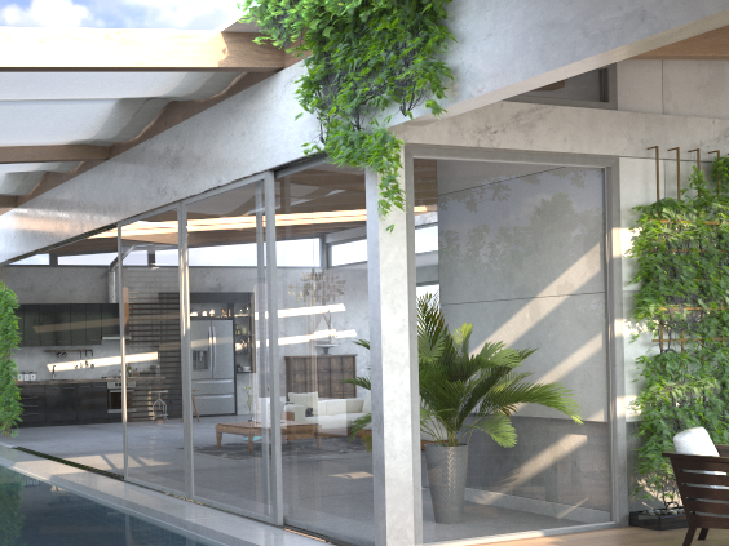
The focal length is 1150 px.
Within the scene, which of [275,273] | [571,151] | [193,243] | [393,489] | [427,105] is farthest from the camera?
[193,243]

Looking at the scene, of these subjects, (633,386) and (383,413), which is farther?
(633,386)

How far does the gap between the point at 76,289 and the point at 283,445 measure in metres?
13.9

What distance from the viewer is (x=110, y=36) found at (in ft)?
26.0

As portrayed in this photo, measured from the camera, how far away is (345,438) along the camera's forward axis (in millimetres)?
7932

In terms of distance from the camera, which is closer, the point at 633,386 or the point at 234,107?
the point at 633,386

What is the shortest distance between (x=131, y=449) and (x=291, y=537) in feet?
13.0

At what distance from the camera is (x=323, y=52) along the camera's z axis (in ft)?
25.6

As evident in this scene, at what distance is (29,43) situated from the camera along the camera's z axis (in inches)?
300

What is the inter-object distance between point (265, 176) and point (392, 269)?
1.84m

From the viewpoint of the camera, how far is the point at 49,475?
12644 millimetres

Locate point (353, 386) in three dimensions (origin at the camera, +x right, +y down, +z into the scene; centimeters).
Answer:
(-8, 78, 784)

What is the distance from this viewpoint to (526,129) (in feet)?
26.4

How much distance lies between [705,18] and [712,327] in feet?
12.6

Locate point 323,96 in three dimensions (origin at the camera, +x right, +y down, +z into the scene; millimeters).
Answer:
(-287, -1218, 8028)

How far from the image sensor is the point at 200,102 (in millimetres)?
10002

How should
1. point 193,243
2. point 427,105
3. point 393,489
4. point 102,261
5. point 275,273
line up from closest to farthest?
point 427,105, point 393,489, point 275,273, point 193,243, point 102,261

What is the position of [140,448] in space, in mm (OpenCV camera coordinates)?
(-2264, 1774, 11369)

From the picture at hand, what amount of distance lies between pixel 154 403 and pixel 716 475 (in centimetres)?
578

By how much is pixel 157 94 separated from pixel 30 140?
218cm

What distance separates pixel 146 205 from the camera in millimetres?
11138

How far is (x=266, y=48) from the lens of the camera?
8.53 metres

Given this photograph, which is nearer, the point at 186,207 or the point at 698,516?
the point at 698,516
